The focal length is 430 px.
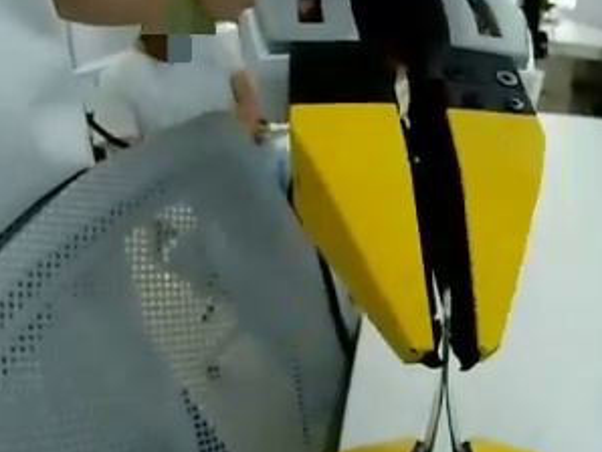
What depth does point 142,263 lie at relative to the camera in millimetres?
180

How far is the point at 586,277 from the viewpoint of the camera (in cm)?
26.5

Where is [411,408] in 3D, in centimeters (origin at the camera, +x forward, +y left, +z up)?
(20.9, -5.4, -9.8)

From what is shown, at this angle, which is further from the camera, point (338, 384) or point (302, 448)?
point (338, 384)

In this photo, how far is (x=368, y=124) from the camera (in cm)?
8.2

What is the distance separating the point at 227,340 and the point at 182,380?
3.2 centimetres

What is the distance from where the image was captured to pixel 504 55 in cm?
9.4

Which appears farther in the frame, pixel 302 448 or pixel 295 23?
pixel 302 448

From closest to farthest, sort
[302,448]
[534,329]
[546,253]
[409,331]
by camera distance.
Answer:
[409,331]
[302,448]
[534,329]
[546,253]

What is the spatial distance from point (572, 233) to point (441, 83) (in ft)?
0.990

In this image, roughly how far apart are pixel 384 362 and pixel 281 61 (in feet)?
0.643

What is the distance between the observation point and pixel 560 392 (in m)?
0.191

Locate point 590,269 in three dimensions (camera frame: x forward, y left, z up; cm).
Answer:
(27.1, -21.9, -3.4)

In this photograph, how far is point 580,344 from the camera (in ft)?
0.707

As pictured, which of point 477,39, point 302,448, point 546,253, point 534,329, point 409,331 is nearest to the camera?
point 409,331

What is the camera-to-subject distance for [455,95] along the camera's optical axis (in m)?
0.090

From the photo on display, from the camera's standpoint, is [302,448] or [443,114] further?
[302,448]

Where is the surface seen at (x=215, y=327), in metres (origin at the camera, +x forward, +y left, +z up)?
(0.195, 0.042, -0.046)

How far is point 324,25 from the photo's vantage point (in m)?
0.094

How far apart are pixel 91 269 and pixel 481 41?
16.3cm

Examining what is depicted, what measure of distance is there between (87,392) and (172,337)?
1.86 inches

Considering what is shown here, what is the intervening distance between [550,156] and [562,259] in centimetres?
22.4

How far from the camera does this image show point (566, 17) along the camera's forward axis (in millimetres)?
3270
